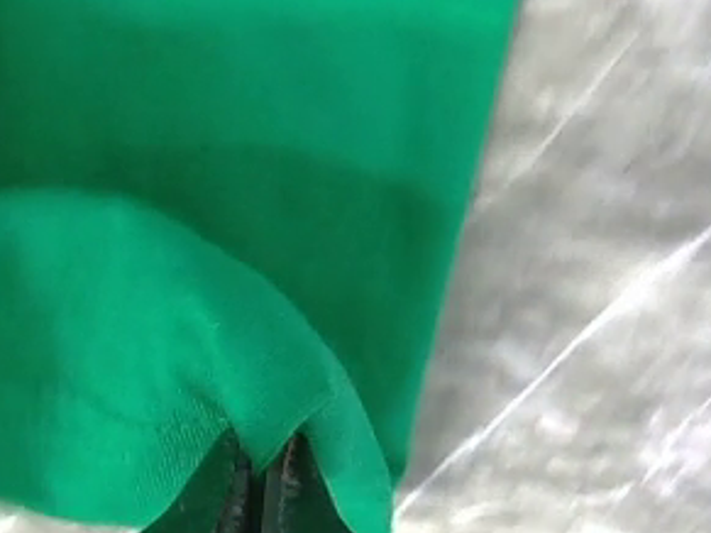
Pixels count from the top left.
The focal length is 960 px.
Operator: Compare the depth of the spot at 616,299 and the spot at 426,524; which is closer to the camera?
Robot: spot at 616,299
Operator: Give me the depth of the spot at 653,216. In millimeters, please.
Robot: 215
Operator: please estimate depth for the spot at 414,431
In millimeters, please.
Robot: 247
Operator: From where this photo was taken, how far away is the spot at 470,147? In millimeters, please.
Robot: 210
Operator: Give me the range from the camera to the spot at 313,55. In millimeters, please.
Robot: 206
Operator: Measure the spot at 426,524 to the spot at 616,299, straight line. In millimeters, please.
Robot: 82
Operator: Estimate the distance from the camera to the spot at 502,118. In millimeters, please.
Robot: 210
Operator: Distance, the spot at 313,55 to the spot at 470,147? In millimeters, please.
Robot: 39
